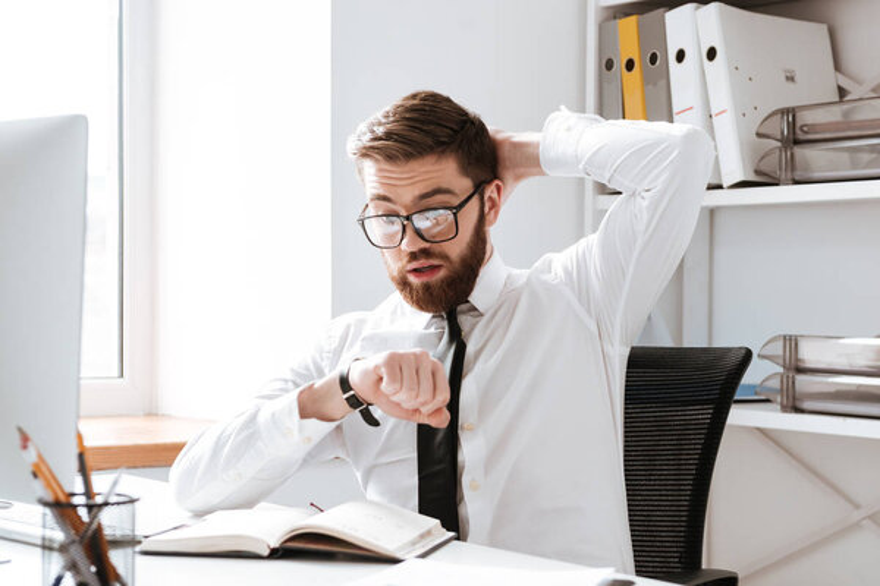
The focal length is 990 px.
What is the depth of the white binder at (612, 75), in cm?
210.9
